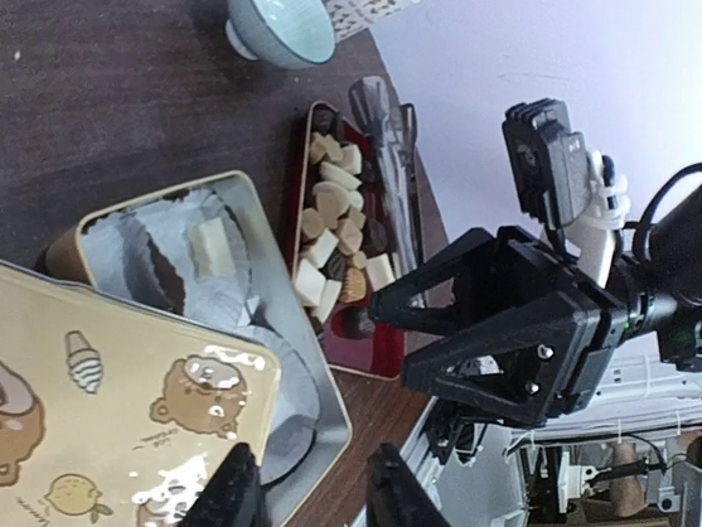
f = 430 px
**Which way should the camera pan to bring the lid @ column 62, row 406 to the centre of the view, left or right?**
left

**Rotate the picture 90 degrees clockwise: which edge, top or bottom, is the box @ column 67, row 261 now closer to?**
top

